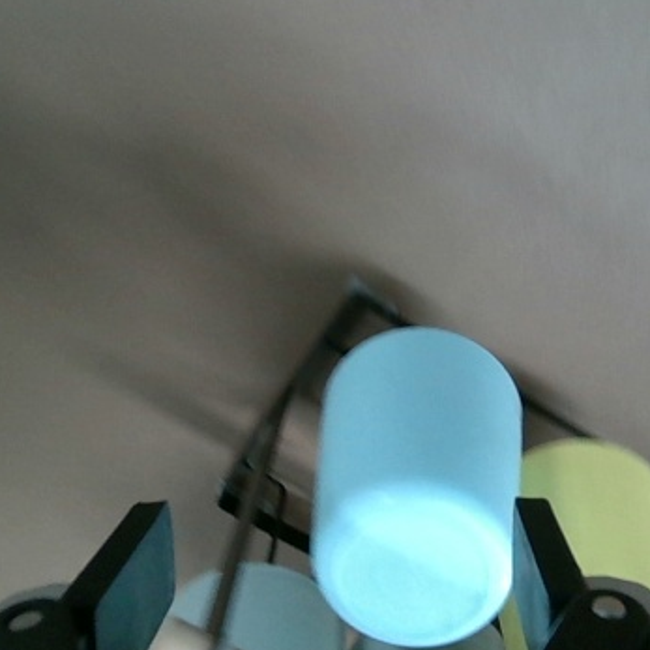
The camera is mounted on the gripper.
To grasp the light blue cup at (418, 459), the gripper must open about 62 millimeters.
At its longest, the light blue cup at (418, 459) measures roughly 102 millimeters.
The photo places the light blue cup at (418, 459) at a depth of 213 millimeters.
